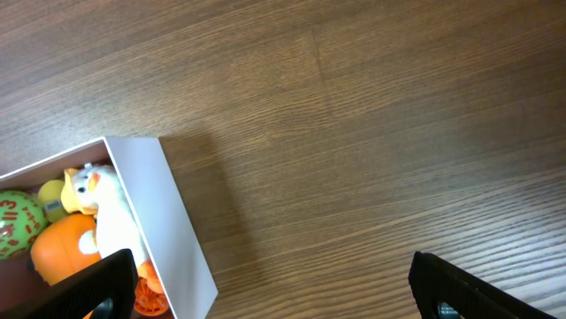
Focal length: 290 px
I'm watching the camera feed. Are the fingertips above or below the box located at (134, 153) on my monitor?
below

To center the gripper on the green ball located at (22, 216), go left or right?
left

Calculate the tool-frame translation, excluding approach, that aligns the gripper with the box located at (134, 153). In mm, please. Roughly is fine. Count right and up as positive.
(-136, -35)

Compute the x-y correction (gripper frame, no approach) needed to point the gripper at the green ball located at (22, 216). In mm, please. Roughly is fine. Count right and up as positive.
(-243, -89)

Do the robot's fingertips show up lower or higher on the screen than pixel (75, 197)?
lower

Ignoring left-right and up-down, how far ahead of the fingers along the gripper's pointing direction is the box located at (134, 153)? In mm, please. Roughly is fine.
169

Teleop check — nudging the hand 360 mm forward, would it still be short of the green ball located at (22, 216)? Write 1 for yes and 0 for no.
0

